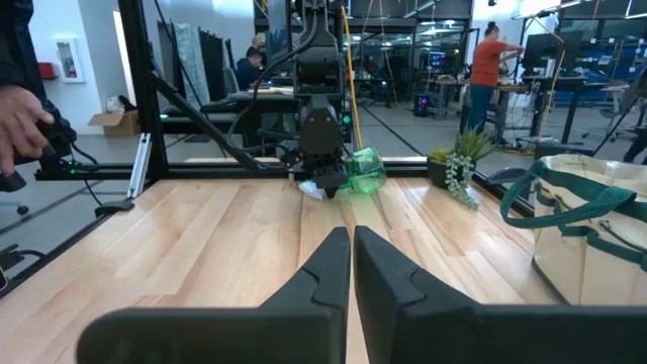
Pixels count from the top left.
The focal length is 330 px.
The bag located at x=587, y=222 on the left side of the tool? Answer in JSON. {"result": false}
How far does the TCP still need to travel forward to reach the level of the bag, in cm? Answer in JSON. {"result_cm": 16.6}
